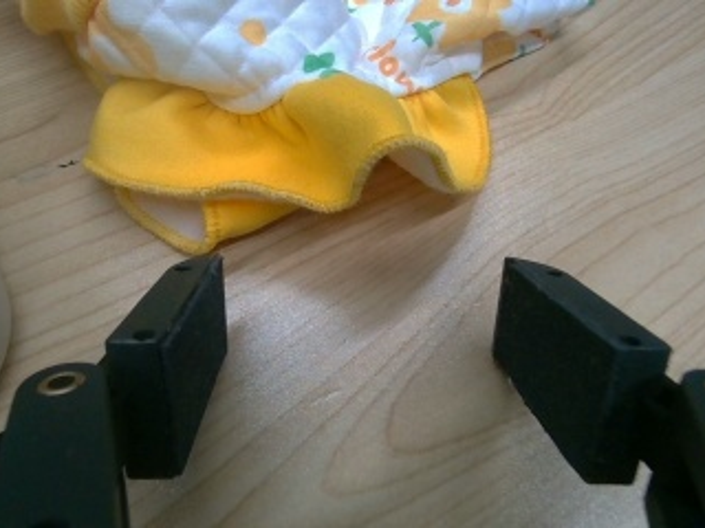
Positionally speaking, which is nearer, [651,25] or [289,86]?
[289,86]

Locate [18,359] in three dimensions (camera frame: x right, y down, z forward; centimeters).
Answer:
(-7.5, 2.1, 10.1)

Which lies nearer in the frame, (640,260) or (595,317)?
(595,317)

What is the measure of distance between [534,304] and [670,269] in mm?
65

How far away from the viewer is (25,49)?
0.150m

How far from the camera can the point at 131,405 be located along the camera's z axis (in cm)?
6.4

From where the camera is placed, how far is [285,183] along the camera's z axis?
107mm

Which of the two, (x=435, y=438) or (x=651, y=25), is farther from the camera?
(x=651, y=25)

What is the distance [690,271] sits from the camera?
12.5cm

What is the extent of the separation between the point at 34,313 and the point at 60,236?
2.1 cm

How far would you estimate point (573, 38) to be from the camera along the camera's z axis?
0.555ft

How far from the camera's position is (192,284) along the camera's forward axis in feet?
0.259

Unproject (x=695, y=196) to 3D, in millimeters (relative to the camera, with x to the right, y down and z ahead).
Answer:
(93, -18, 137)

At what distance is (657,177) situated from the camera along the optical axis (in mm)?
140

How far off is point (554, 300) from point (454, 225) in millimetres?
52

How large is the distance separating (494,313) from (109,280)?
9.3 cm

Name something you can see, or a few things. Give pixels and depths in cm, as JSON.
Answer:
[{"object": "yellow-trimmed cloth", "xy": [289, 133], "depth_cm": 11.3}]

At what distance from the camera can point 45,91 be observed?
14.1 cm
